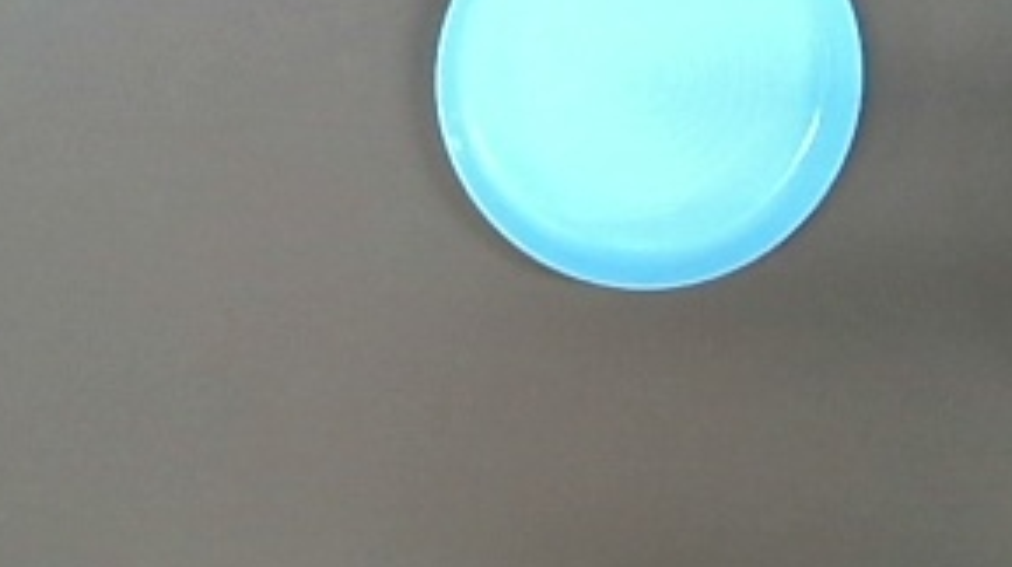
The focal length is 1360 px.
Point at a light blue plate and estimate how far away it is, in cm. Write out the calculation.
Pixel: (649, 54)
Opposite edges: (439, 77), (863, 77)
Apparent size = 863 - 439 = 424 px
Physical size ~ 18.6 cm
Depth = focal length * physical size / apparent size = 1360 * 18.6 / 424 = 59.7 cm
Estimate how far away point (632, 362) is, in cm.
63.1
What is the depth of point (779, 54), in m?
0.60
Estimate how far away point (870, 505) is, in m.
0.64
